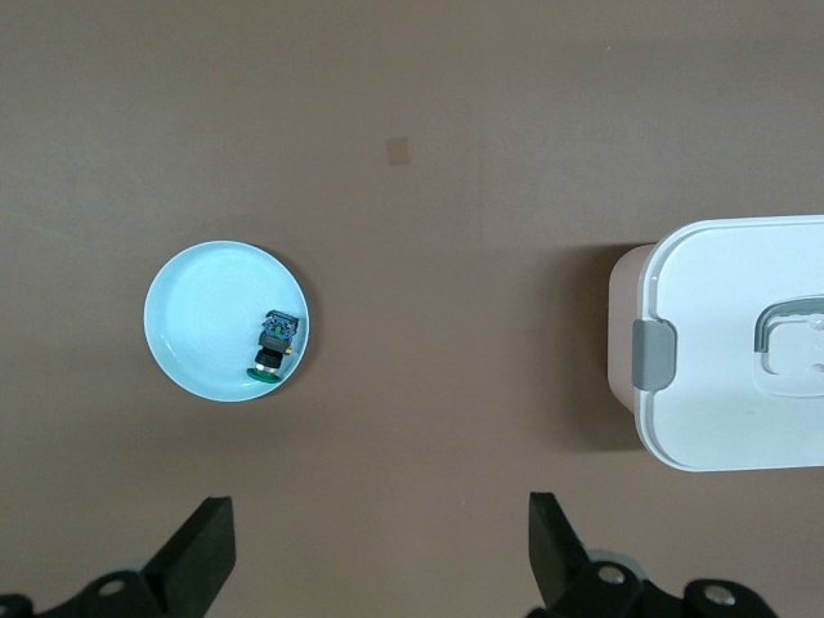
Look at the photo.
distance from camera to the light blue plate at <210, 299>, in centimeters? A rough figure will do. Digits only.

57

Estimate the light blue plate at <210, 299>'s real width, not how big it looks in the image. Report lengths in centimeters. A rough figure will do. Digits only.

19

